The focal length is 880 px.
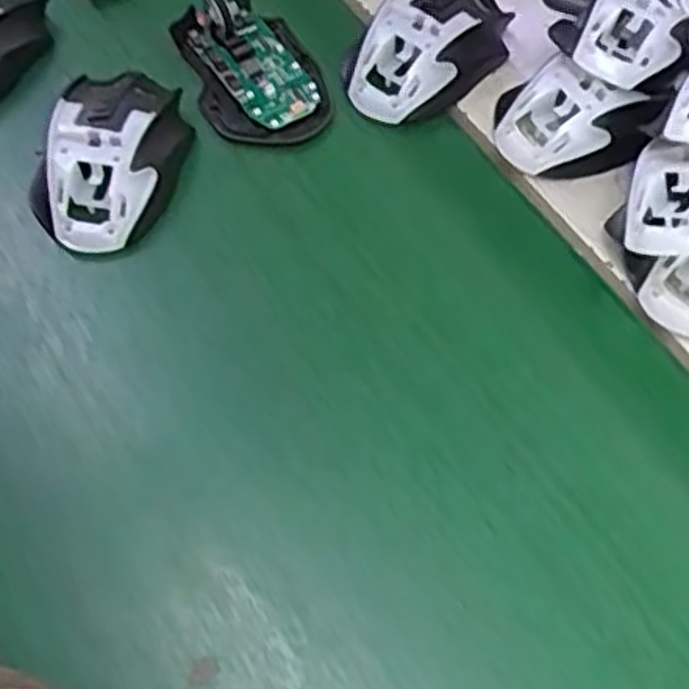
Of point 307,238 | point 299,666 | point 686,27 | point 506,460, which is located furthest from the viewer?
point 686,27

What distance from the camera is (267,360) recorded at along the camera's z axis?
447mm

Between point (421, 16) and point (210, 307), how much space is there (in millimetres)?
213

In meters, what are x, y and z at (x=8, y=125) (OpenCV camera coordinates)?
(-0.193, -0.125, 0.514)

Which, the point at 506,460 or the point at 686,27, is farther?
the point at 686,27

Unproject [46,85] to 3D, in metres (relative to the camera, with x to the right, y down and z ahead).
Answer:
(-0.176, -0.152, 0.527)

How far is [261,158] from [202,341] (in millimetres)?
126

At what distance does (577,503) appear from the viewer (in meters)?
0.42

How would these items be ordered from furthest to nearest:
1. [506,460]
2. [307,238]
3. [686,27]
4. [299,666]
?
[686,27], [307,238], [506,460], [299,666]

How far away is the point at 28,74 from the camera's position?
527 mm

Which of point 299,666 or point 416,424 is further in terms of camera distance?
point 416,424

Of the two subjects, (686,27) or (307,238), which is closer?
(307,238)

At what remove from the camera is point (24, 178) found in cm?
49.4

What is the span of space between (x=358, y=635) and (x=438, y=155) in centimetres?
28.9

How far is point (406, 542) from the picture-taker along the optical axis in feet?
1.30

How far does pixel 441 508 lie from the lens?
1.335 feet

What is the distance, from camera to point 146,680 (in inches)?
14.42

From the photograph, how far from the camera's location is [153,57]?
1.776 feet

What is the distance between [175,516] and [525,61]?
368 millimetres

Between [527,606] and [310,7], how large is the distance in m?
0.53

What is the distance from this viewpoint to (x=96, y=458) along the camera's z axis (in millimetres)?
420

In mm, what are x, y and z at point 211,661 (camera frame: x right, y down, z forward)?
(-57, 136, 369)

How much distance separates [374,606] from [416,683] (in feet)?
0.12
